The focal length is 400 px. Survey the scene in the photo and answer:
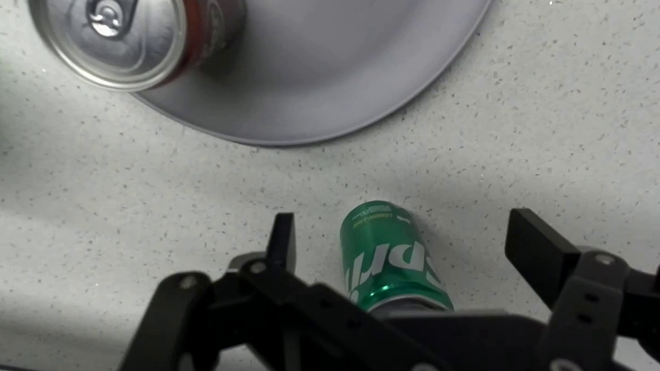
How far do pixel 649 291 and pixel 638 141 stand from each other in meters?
0.220

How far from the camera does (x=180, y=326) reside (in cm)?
9.1

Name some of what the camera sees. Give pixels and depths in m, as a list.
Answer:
- green can [386,251]: 0.230 m
- red can [118,40]: 0.140 m

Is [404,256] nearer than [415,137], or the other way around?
[404,256]

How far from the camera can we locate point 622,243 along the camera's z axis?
0.315m

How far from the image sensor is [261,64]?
0.818 ft

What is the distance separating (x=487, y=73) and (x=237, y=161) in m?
0.177

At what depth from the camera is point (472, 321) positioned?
96mm

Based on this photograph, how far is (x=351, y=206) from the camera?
0.295 meters

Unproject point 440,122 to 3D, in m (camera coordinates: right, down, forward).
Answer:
(0.075, -0.043, 0.271)

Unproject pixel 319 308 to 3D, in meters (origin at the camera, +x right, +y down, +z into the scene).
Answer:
(-0.002, 0.028, 0.091)

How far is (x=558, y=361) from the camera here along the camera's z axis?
73 mm

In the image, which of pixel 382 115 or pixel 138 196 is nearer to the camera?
pixel 382 115

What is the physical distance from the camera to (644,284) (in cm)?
11.5

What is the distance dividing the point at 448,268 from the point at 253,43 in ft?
0.729

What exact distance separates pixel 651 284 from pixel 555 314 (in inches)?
1.90

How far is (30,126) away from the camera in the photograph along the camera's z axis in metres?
0.262

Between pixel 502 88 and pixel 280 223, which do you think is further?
pixel 502 88
